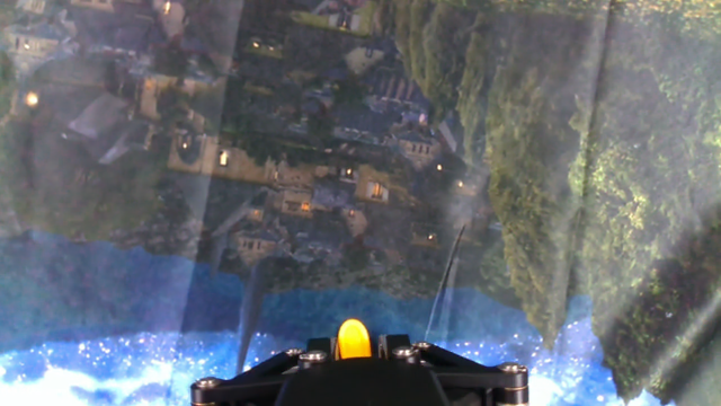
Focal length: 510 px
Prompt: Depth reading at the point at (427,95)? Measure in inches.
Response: Looks like 11.1 inches.

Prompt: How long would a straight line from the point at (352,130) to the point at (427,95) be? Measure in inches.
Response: approx 1.8 inches

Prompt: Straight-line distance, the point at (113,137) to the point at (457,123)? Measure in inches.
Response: The distance is about 7.4 inches.

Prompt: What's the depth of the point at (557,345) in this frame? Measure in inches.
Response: 11.1 inches from the camera.

